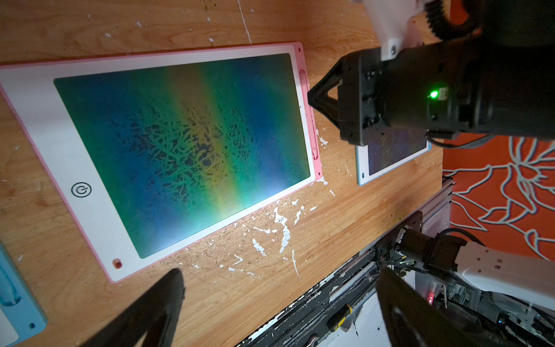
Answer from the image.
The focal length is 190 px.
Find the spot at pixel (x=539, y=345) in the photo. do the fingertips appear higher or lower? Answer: The fingertips are higher in the photo.
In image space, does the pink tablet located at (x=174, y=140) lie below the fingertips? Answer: No.
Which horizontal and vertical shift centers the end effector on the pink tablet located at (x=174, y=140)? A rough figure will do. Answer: 11cm left and 2cm up to line up with the pink tablet.
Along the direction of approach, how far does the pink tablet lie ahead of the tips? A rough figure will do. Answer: Approximately 13cm.
